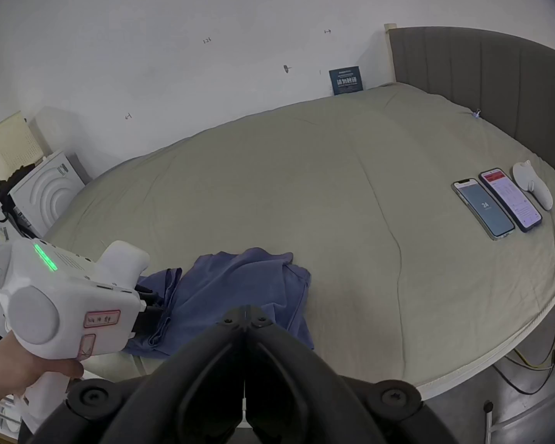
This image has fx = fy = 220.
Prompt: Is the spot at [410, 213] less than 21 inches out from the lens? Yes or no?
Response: Yes.

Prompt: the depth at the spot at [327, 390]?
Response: 2.0 inches.

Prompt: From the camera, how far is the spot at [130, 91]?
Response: 36.8 inches.

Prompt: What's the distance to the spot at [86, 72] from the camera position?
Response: 30.4 inches.

